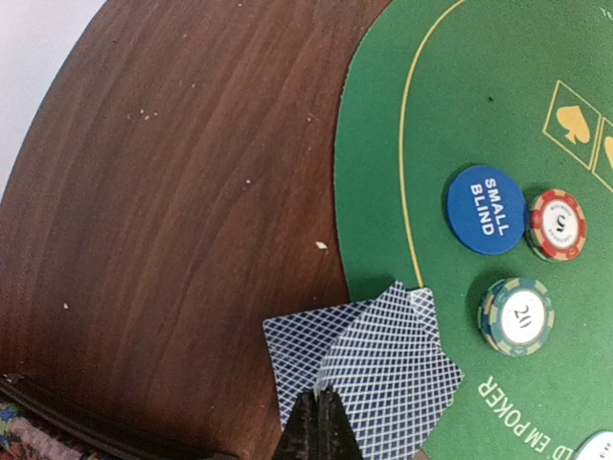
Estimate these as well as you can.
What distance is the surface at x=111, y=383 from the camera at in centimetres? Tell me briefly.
16.2 cm.
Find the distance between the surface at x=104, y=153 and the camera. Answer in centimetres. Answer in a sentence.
I'd estimate 18.6 cm.
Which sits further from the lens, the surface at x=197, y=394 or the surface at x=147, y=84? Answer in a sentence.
The surface at x=147, y=84 is further.
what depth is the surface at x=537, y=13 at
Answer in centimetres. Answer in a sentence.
I'd say 17.5 cm.
